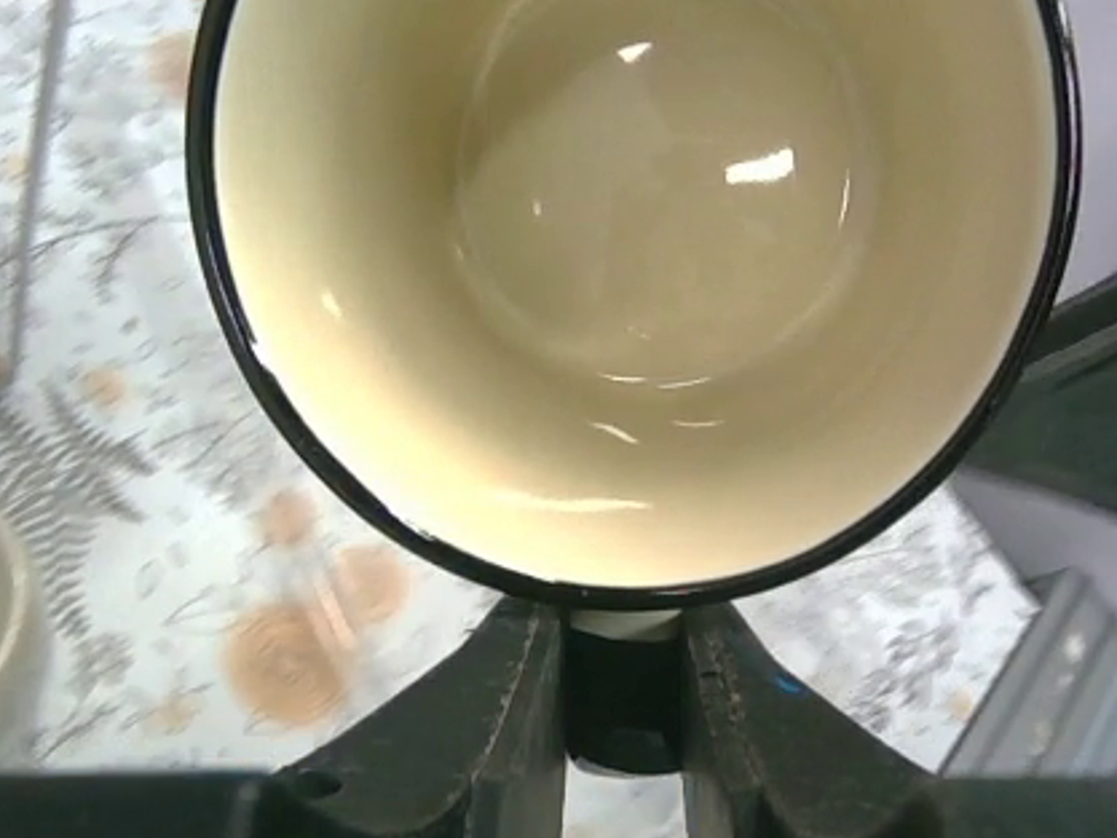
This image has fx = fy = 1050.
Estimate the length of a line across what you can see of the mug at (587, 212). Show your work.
True span ≈ 9.2 cm
Opposite edges: (194, 212), (1072, 212)
Span in pixels = 1072 - 194 = 878 px
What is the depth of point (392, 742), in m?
0.09
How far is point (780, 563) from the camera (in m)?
0.11
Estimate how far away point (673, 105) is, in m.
0.14
